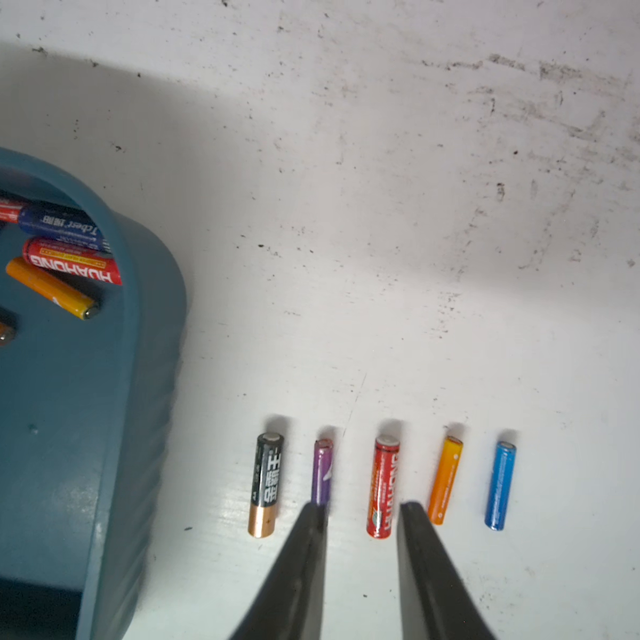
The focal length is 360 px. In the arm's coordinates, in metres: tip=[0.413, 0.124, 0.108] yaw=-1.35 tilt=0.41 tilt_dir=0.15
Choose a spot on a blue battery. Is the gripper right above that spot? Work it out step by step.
Blue battery: at (507, 449)
Going straight down, the gripper lands at: (349, 409)
Offset right in the picture ≈ 0.083 m
Offset up in the picture ≈ -0.019 m
Picture right, in the arm's axes = (cos(yaw), sin(yaw)) = (cos(-1.35), sin(-1.35)) = (0.219, -0.976)
Picture up, in the arm's axes = (-sin(yaw), cos(yaw)) = (0.976, 0.219)
Move = offset right * picture right + offset up * picture up = 0.083 * (0.219, -0.976) + (-0.019) * (0.976, 0.219) = (0.000, -0.085) m
New position = tip + move = (0.413, 0.124) + (0.000, -0.085) = (0.413, 0.039) m
Distance to move = sqrt(0.000^2 + (-0.085)^2) = 0.085 m
Lined up (within 0.02 m)? 0.085 >= 0.02, so no
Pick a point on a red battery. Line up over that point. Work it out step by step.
Red battery: at (386, 445)
Going straight down, the gripper lands at: (349, 409)
Offset right in the picture ≈ 0.018 m
Offset up in the picture ≈ -0.014 m
Picture right, in the arm's axes = (cos(yaw), sin(yaw)) = (cos(-1.35), sin(-1.35)) = (0.219, -0.976)
Picture up, in the arm's axes = (-sin(yaw), cos(yaw)) = (0.976, 0.219)
Move = offset right * picture right + offset up * picture up = 0.018 * (0.219, -0.976) + (-0.014) * (0.976, 0.219) = (-0.010, -0.021) m
New position = tip + move = (0.413, 0.124) + (-0.010, -0.021) = (0.403, 0.103) m
Distance to move = sqrt((-0.010)^2 + (-0.021)^2) = 0.023 m
Lined up before moving (within 0.02 m)? 0.023 >= 0.02, so no
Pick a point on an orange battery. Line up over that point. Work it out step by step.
Orange battery: at (41, 281)
Going straight down, the gripper lands at: (349, 409)
Offset right in the picture ≈ -0.152 m
Offset up in the picture ≈ 0.063 m
Picture right, in the arm's axes = (cos(yaw), sin(yaw)) = (cos(-1.35), sin(-1.35)) = (0.219, -0.976)
Picture up, in the arm's axes = (-sin(yaw), cos(yaw)) = (0.976, 0.219)
Move = offset right * picture right + offset up * picture up = -0.152 * (0.219, -0.976) + 0.063 * (0.976, 0.219) = (0.028, 0.162) m
New position = tip + move = (0.413, 0.124) + (0.028, 0.162) = (0.441, 0.286) m
Distance to move = sqrt(0.028^2 + 0.162^2) = 0.164 m
Lined up before moving (within 0.02 m)? 0.164 >= 0.02, so no
